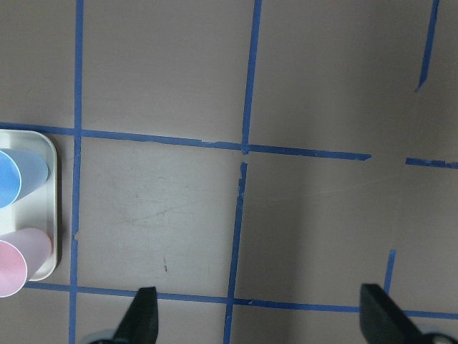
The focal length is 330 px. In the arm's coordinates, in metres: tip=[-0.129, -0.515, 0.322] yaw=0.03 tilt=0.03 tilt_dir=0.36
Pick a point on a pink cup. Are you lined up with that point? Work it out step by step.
Pink cup: pixel (26, 249)
Where the gripper would land: (235, 188)
Error right in the picture ≈ -0.274 m
Error up in the picture ≈ -0.063 m
Picture right, in the arm's axes = (cos(yaw), sin(yaw)) = (cos(0.03), sin(0.03)) = (1.000, 0.030)
Picture up, in the arm's axes = (-sin(yaw), cos(yaw)) = (-0.030, 1.000)
Move = error right × picture right + error up × picture up = -0.274 × (1.000, 0.030) + (-0.063) × (-0.030, 1.000) = (-0.272, -0.071) m
Goal = tip + move = (-0.129, -0.515) + (-0.272, -0.071) = (-0.401, -0.586) m
Distance to move = √((-0.272)² + (-0.071)²) = 0.281 m
Lined up (within 0.02 m)? 0.281 ≥ 0.02, so no
